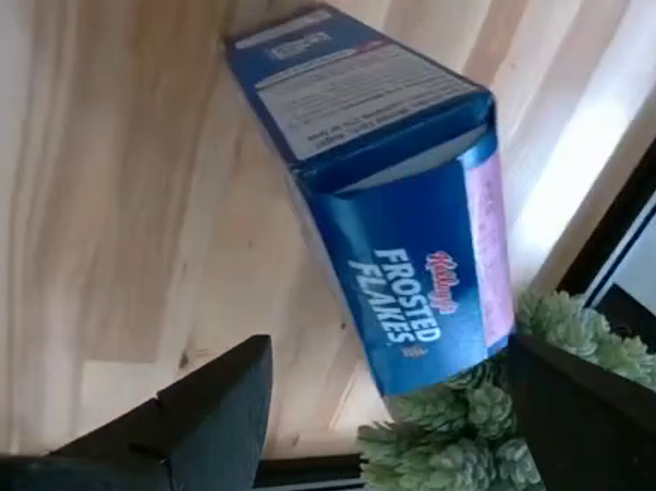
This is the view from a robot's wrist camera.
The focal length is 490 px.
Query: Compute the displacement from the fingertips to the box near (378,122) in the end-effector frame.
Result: Left 0.005 m, up 0.049 m and forward 0.002 m
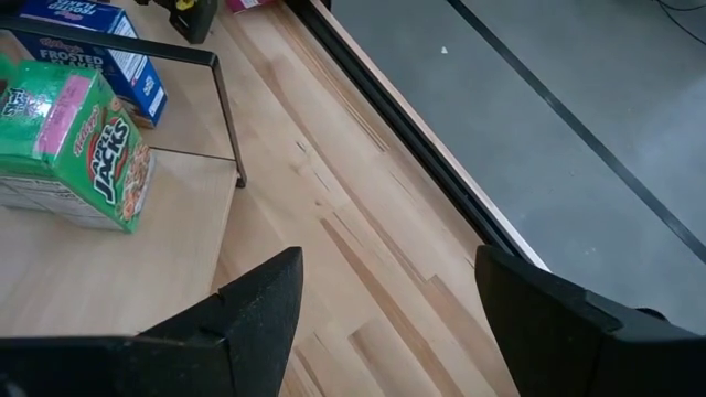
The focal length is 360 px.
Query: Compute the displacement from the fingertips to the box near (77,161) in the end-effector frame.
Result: Left 0.182 m, up 0.001 m and forward 0.114 m
